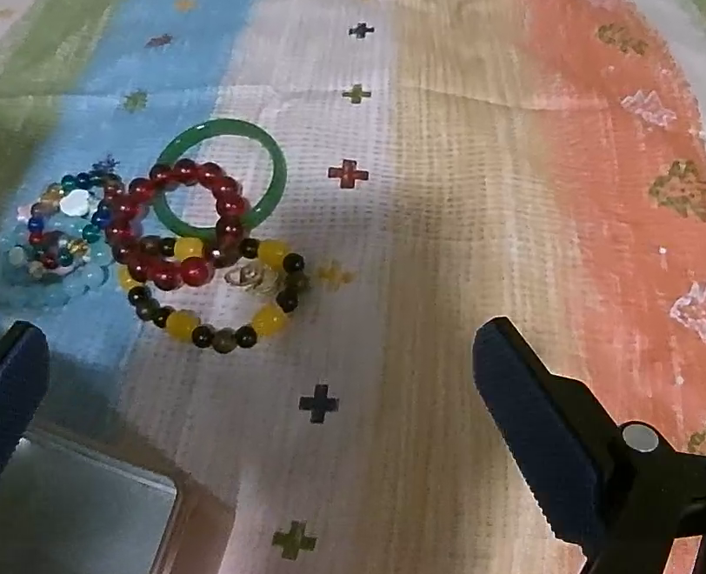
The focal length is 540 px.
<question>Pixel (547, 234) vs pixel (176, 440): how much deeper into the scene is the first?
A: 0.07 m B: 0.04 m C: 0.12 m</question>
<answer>B</answer>
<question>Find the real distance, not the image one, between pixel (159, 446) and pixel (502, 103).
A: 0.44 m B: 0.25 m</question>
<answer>B</answer>
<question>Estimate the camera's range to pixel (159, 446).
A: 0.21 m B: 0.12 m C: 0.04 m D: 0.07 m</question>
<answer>A</answer>
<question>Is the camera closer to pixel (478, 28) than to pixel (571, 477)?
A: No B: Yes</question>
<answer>A</answer>
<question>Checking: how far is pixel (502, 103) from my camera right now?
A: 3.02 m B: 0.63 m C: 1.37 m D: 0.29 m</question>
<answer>D</answer>
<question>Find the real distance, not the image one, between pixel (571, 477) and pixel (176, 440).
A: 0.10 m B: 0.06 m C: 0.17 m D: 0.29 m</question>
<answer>C</answer>
